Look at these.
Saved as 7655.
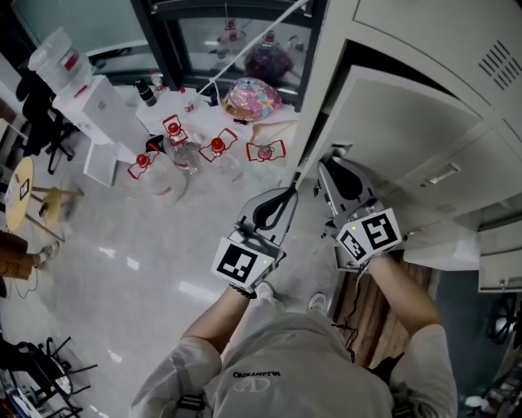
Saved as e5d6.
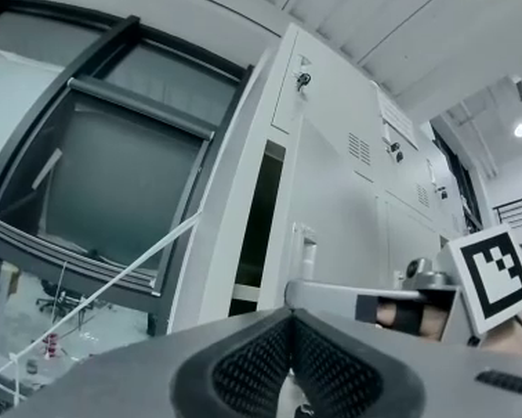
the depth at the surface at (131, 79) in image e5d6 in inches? ~44.8 inches
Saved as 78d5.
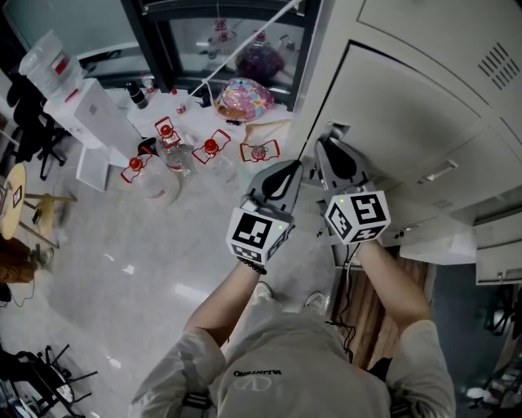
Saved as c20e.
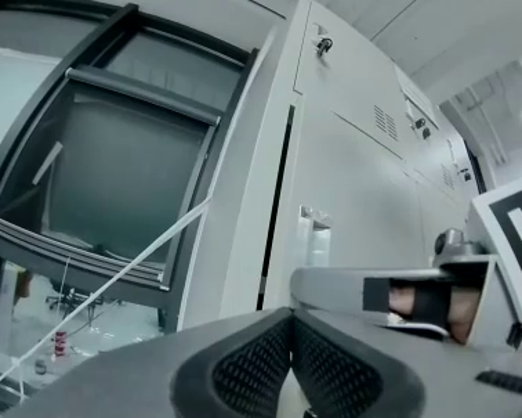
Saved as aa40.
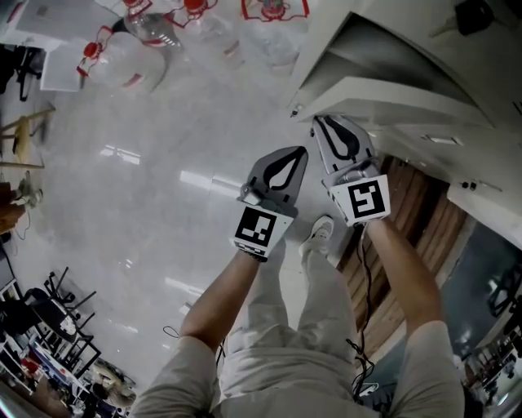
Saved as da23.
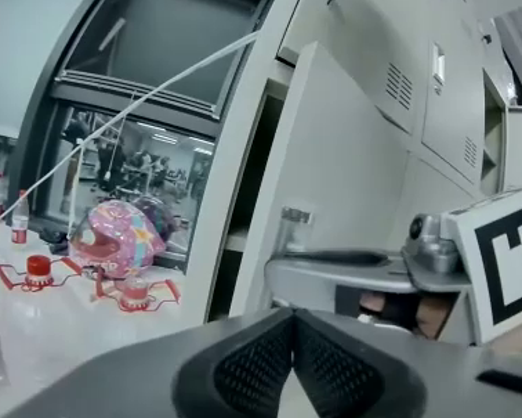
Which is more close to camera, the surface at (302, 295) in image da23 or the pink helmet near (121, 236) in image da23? the surface at (302, 295) in image da23
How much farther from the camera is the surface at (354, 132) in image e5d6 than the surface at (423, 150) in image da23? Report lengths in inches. 4.8 inches
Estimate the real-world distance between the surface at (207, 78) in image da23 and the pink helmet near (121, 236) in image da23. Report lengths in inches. ~32.3 inches
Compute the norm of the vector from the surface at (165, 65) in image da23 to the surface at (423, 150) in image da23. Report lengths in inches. ~47.2 inches
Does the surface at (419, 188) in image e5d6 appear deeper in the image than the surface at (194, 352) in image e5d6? yes
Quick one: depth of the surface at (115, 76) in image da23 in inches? ~35.4 inches
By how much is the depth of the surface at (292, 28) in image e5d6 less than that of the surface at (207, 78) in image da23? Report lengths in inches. 18.6 inches
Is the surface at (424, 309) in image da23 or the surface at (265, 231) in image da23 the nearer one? the surface at (424, 309) in image da23
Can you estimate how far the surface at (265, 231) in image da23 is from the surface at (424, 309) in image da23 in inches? ~4.6 inches
